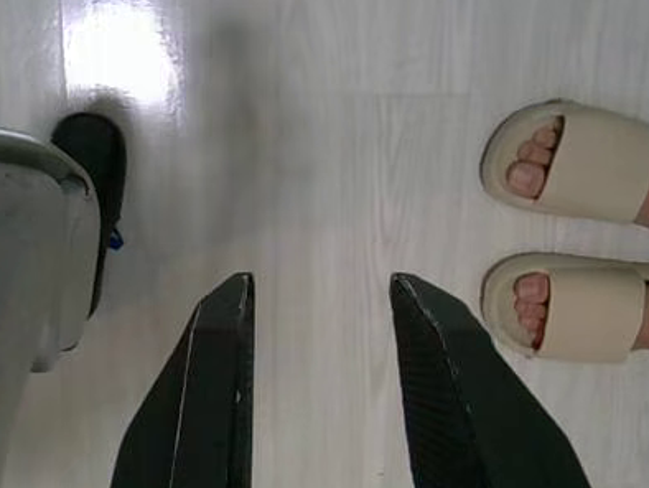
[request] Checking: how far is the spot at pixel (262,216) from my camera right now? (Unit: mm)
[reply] Around 652 mm
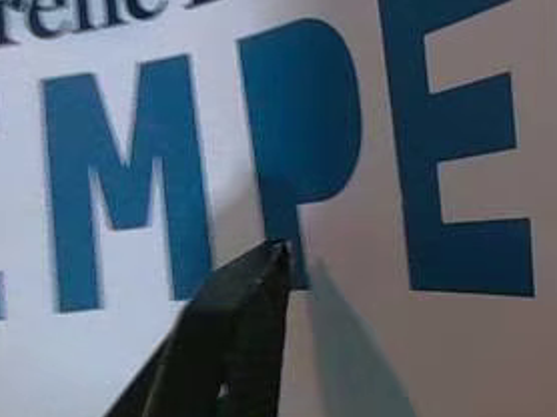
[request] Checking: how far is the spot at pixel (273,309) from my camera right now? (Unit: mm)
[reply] Around 101 mm
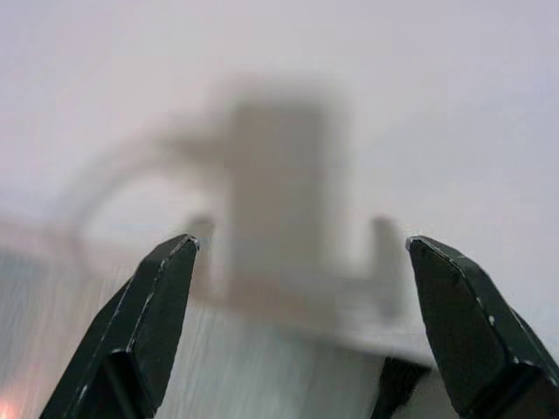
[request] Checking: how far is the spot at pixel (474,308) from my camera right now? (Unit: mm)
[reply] Around 75 mm
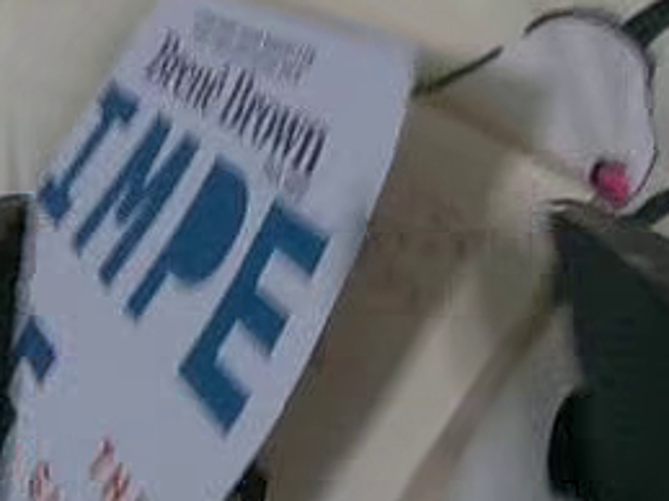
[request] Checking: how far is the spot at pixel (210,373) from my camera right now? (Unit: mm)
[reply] Around 171 mm
